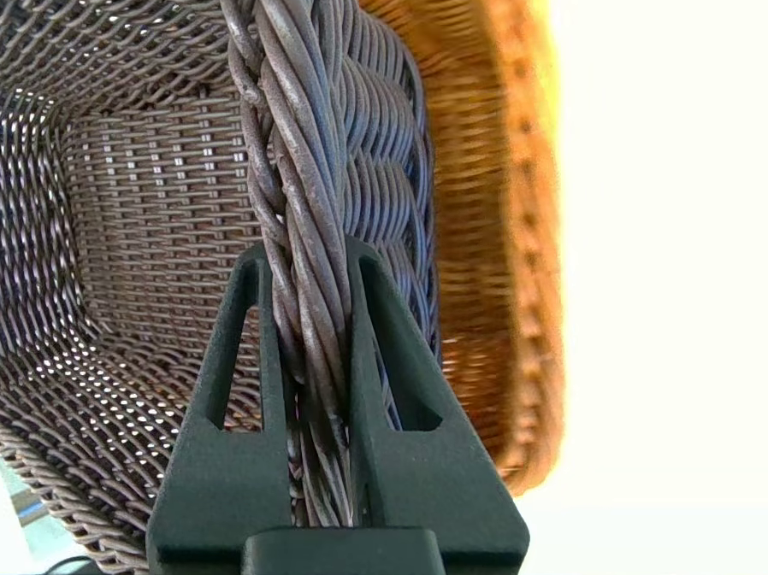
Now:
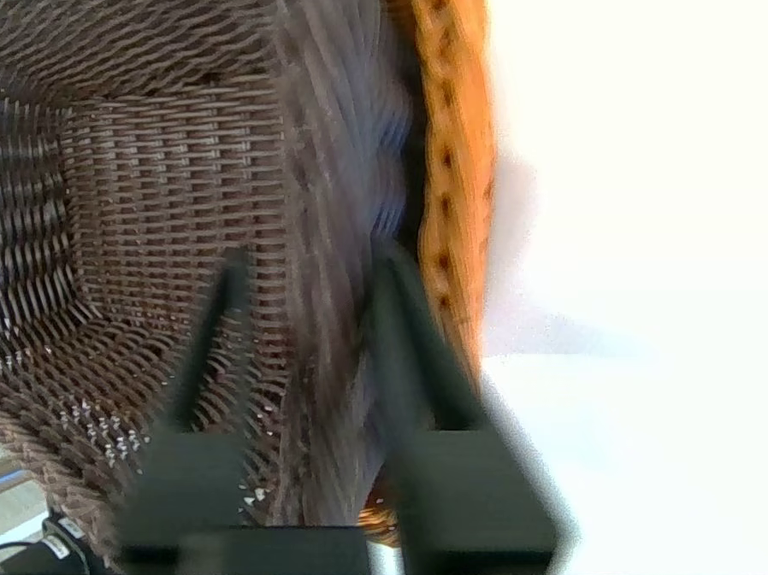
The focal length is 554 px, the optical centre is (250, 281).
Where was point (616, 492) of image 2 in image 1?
[677, 474]
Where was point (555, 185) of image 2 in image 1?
[598, 190]
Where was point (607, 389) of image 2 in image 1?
[661, 376]
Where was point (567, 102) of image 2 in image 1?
[605, 114]
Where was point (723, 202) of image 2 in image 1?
[762, 197]
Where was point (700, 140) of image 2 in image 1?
[735, 142]
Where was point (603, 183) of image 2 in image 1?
[644, 185]
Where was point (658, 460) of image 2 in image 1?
[716, 441]
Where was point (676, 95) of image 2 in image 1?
[709, 102]
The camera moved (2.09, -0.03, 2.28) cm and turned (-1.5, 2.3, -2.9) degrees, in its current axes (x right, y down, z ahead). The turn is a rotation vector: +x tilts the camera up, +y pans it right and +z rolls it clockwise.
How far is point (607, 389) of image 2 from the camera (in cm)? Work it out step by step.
In image 1: (661, 376)
Lens distortion: small
Without the rotation = (661, 376) rotated by (1.5, -2.3, 2.9) degrees = (621, 378)
Shift in x = 621 − 607 = 14 px
Pixels from centre = 621 − 250 = 371 px
Depth = (focal length × move right − pixels from centre × move ahead) ÷ shift = (554 × 2.09 − 371 × 2.28) ÷ 14 = (1157.86 − 845.88) ÷ 14 = 311.98 ÷ 14 = 22.3 cm
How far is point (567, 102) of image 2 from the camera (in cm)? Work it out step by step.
In image 1: (605, 114)
Lens distortion: small
Without the rotation = (605, 114) rotated by (1.5, -2.3, 2.9) degrees = (585, 120)
Shift in x = 585 − 567 = 18 px
Pixels from centre = 585 − 250 = 335 px
Depth = (focal length × move right − pixels from centre × move ahead) ÷ shift = (554 × 2.09 − 335 × 2.28) ÷ 18 = (1157.86 − 763.8) ÷ 18 = 394.06 ÷ 18 = 21.9 cm
